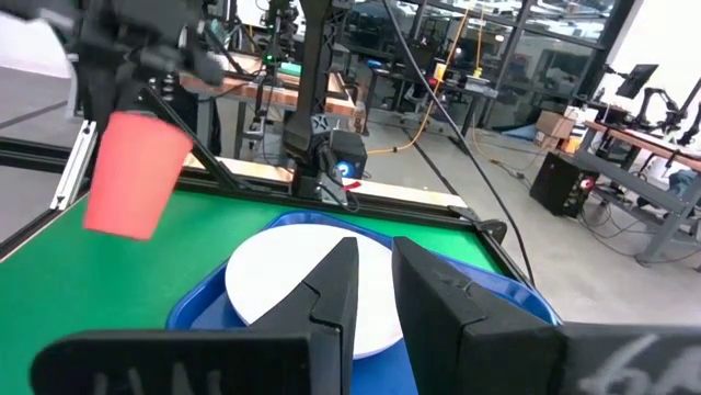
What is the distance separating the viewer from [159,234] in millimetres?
523

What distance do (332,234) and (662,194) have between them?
330.5 centimetres

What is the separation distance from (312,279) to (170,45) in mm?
339

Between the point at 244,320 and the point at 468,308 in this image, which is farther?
the point at 244,320

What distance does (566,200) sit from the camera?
3211 millimetres

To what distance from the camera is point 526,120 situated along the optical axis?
203.86 inches

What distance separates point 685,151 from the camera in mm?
2591

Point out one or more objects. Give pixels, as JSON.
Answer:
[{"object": "cup", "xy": [137, 175]}]

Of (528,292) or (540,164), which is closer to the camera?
(528,292)

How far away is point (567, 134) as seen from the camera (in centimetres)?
493.2

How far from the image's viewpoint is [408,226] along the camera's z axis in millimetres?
705

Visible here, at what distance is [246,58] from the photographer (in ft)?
6.852

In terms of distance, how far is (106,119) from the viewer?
34.9 cm

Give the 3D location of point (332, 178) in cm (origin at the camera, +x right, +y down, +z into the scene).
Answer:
(-3.1, -3.7, 68.1)

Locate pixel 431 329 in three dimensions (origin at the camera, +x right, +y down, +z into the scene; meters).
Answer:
(0.018, 0.028, 0.076)

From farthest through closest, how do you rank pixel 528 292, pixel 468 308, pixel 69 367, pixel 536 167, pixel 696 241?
pixel 536 167, pixel 696 241, pixel 528 292, pixel 468 308, pixel 69 367

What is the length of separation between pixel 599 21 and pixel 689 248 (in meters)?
3.276

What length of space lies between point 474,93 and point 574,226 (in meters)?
2.013
